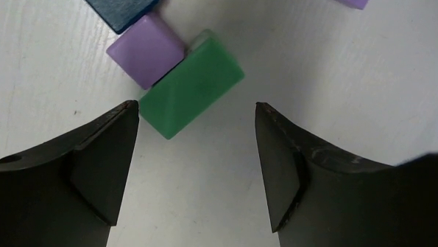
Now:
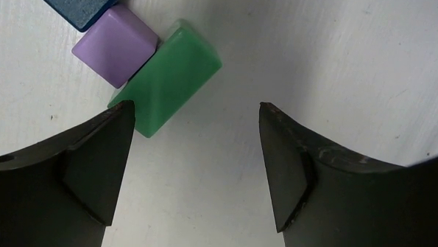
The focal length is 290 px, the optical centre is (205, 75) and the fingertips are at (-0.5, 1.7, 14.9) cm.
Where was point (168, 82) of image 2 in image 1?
[193, 88]
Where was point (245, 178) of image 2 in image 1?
[254, 187]
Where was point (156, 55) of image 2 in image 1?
[184, 61]
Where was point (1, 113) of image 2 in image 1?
[28, 105]
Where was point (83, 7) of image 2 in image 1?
[122, 11]
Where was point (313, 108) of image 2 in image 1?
[326, 125]
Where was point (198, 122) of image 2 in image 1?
[215, 128]
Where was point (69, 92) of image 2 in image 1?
[95, 90]
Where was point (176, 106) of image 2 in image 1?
[197, 111]
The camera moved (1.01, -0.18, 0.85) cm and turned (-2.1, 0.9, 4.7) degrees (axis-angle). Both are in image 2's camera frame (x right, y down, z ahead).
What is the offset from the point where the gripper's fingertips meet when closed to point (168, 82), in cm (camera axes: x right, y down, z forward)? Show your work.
Match in image 1: (193, 88)
Lens distortion: small
Corrected for the turn = (193, 88) rotated by (2.1, -0.9, -4.7) degrees = (189, 79)
Shift in x = 189 - 168 = 21 px
Pixels from centre = 189 - 205 = -16 px
Depth = (focal length · move right - pixels from centre · move ahead) / shift = (290 · 1.01 - (-16) · 0.85) / 21 = (292.9 - (-13.6)) / 21 = 306.5 / 21 = 14.6 cm
Right of the camera = (x - centre x) · depth / focal length = (168 - 205) · 14.6 / 290 = -1.9 cm
Down from the camera = (y - centre y) · depth / focal length = (82 - 75) · 14.6 / 290 = 0.4 cm
Offset = (right, down, depth) - fingertips = (-1.9, 0.4, 14.6) - (-0.5, 1.7, 14.9) = (-1.4, -1.3, -0.3) cm
Between the fingers? maybe
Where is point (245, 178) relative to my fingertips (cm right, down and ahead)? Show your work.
Match in image 1: (254, 187)
Lens distortion: small
Corrected for the turn = (254, 187) rotated by (2.1, -0.9, -4.7) degrees = (257, 171)
Shift in x = 257 - 245 = 12 px
Pixels from centre = 257 - 205 = 52 px
Depth = (focal length · move right - pixels from centre · move ahead) / shift = (290 · 1.01 - 52 · 0.85) / 12 = (292.9 - 44.2) / 12 = 248.7 / 12 = 20.7 cm
Right of the camera = (x - centre x) · depth / focal length = (245 - 205) · 20.7 / 290 = 2.9 cm
Down from the camera = (y - centre y) · depth / focal length = (178 - 75) · 20.7 / 290 = 7.4 cm
Offset = (right, down, depth) - fingertips = (2.9, 7.4, 20.7) - (-0.5, 1.7, 14.9) = (3.4, 5.7, 5.8) cm
Between the fingers? no
